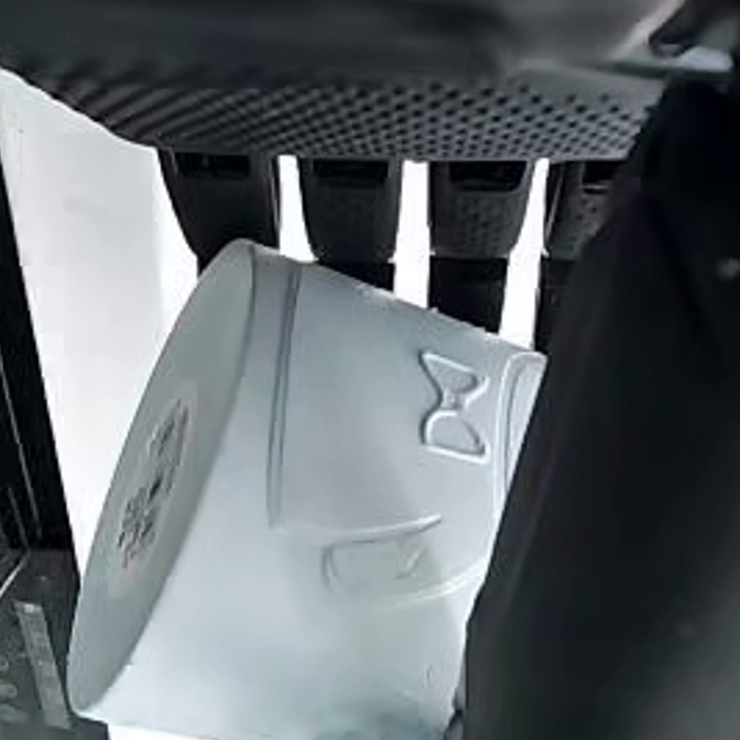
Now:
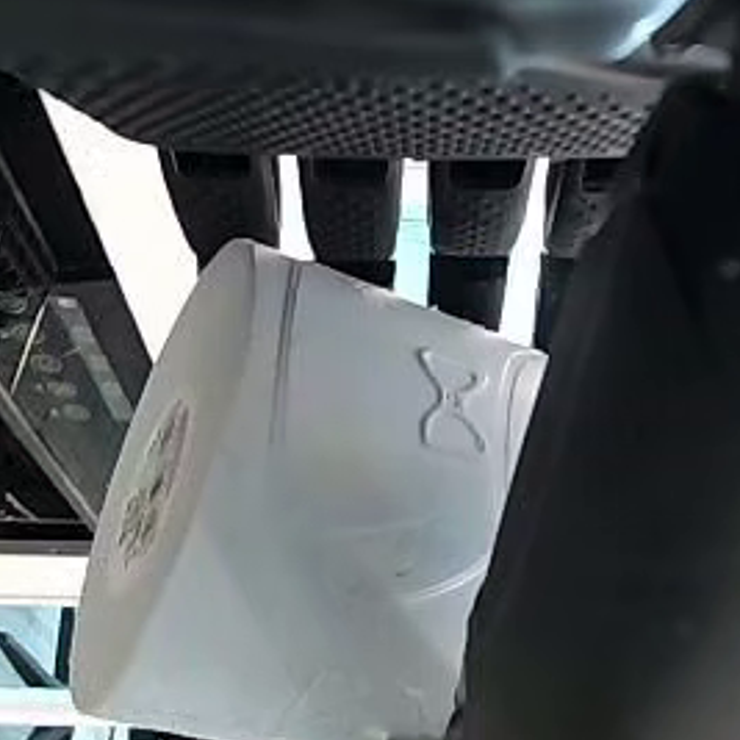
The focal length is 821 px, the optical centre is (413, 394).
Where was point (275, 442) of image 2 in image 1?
moved
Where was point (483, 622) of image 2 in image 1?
on the gripper
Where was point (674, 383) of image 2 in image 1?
on the gripper
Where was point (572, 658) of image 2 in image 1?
on the gripper
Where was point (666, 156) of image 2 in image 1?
on the gripper
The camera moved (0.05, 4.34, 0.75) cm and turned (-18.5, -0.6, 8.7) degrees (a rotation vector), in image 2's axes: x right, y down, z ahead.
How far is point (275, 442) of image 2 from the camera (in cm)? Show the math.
Match in image 1: it moved, so can't triangulate
Estimated depth ≈ 10.0 cm
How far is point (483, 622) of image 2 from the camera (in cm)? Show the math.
Match in image 1: it moves with the camera, so can't triangulate
Estimated depth ≈ 6.7 cm
